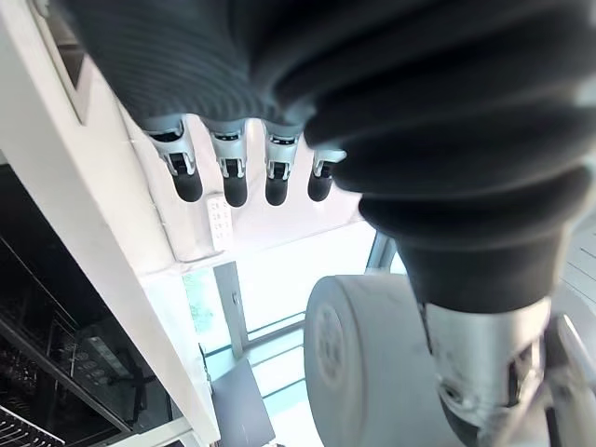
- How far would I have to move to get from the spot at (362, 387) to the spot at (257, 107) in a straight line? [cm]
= 12
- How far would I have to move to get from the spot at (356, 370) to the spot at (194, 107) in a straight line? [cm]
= 12
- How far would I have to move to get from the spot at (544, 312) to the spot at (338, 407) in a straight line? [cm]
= 10
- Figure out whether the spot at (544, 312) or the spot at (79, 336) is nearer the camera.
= spot at (544, 312)
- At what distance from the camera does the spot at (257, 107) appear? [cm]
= 8
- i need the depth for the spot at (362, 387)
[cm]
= 12
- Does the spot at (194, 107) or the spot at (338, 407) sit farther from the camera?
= spot at (338, 407)
